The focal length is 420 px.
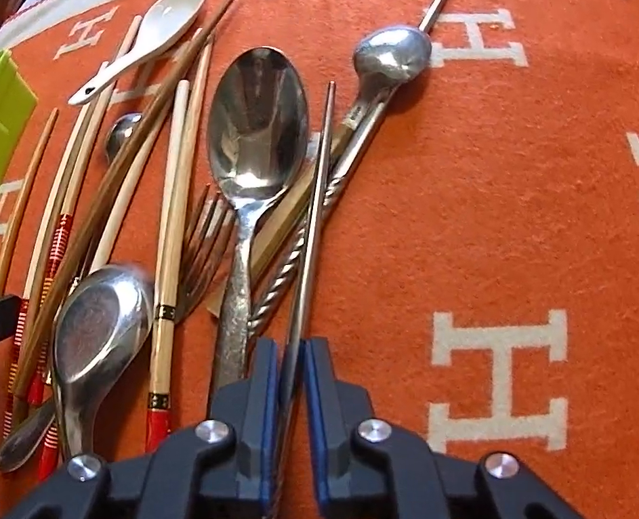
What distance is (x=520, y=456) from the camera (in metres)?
0.106

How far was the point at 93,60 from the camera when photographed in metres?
0.221

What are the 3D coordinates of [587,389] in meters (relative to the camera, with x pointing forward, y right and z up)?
(0.108, 0.086, -0.042)

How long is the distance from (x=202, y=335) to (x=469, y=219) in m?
0.102

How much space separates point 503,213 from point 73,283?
0.173 meters

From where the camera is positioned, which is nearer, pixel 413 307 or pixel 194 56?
pixel 413 307

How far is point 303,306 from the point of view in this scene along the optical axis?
0.437 feet

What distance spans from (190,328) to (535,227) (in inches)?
5.00

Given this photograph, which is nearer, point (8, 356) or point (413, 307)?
point (413, 307)

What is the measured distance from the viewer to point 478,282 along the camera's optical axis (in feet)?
0.421

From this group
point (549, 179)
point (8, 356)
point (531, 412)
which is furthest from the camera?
point (8, 356)

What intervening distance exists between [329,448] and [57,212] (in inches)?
6.86

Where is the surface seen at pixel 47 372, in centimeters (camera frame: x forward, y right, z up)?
(14.7, -11.7, -5.1)

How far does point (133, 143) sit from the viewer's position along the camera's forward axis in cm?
17.2

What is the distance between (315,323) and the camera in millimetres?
135

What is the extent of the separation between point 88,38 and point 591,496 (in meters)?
0.375

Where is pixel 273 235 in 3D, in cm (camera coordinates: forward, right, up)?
(14.3, -1.6, 0.8)

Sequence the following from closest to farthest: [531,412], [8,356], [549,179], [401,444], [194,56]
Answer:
[401,444]
[531,412]
[549,179]
[8,356]
[194,56]

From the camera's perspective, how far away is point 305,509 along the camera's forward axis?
0.114 m

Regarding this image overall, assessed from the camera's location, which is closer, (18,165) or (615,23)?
(615,23)

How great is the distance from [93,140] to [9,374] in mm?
128

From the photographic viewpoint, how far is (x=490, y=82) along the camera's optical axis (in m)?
0.153

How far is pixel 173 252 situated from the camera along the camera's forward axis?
0.146m
